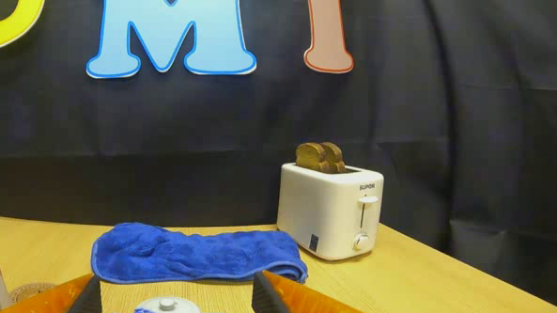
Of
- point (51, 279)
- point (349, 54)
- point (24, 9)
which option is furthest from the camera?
point (349, 54)

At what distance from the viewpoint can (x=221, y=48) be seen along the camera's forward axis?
2.024ft

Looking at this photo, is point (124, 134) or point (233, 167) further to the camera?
point (233, 167)

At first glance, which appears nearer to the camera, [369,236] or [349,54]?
[369,236]

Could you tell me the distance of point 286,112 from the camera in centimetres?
69.2

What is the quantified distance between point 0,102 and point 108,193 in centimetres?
36.4

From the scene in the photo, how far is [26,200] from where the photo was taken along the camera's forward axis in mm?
507

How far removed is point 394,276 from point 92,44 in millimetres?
777

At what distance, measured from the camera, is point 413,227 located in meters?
0.752

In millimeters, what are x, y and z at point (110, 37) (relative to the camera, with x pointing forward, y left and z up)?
(533, 348, 305)

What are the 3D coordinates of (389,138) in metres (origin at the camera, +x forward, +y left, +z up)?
(0.782, -0.308, 0.051)

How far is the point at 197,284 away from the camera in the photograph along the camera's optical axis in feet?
1.276

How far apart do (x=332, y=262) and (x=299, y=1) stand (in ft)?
2.236

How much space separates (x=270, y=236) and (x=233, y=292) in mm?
175

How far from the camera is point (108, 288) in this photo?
12.98 inches

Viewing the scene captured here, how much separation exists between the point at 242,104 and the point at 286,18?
28.1cm

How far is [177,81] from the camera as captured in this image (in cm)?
59.3

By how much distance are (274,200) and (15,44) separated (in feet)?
2.482

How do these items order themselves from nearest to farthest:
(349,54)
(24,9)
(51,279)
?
(51,279) → (24,9) → (349,54)

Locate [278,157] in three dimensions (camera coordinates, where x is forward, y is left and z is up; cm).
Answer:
(69.4, -0.1, -0.3)

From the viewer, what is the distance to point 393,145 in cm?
77.7

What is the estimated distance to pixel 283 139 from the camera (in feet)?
2.282

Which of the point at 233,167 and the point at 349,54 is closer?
the point at 233,167
